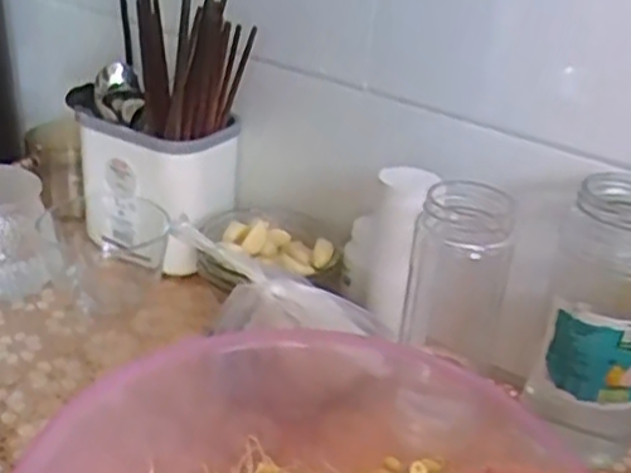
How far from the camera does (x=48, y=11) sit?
0.813m

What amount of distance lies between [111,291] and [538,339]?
0.348 meters

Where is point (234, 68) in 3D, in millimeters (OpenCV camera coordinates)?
(-65, -136, 633)

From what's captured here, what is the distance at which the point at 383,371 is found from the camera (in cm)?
50.9

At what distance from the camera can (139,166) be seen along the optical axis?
67.9 centimetres

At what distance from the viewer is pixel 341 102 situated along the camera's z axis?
2.159 feet

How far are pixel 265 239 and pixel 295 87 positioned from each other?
0.135 m

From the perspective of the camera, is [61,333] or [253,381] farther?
[61,333]

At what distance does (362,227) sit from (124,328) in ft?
0.695

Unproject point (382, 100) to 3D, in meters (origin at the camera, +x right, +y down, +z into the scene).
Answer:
(0.053, -0.109, 0.628)

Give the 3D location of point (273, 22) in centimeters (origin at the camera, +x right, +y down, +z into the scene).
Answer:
(-3.4, -17.8, 65.1)

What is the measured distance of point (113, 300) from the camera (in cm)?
65.7

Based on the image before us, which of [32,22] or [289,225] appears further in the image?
[32,22]

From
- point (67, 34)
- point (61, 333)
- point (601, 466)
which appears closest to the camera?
point (601, 466)

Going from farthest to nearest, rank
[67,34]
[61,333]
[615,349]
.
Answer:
[67,34] > [61,333] > [615,349]

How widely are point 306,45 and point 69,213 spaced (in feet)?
0.991

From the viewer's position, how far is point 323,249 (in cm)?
65.0

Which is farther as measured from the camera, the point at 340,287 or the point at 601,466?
the point at 340,287

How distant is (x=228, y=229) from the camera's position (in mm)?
673

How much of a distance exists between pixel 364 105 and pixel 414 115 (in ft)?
0.153

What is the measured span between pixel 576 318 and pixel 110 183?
42.1cm

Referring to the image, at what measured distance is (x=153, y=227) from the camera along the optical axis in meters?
0.697

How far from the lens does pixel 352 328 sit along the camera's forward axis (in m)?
0.543
